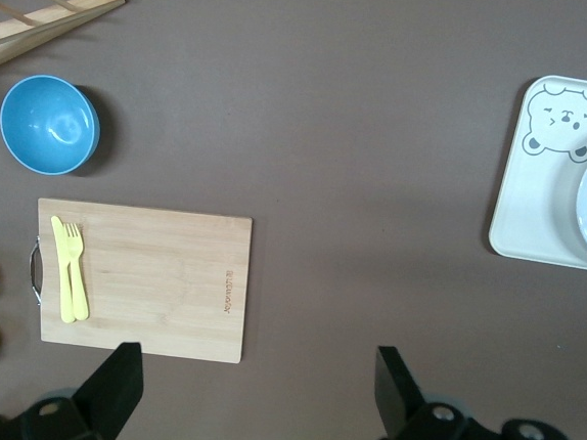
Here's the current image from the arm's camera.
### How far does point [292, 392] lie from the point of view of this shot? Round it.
0.66 m.

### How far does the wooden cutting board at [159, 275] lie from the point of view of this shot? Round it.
0.61 m.

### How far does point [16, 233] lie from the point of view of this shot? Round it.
0.62 m.

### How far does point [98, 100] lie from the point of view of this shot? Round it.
0.58 m.

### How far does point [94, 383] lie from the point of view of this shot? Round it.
0.12 m.

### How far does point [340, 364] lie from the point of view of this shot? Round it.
0.65 m.

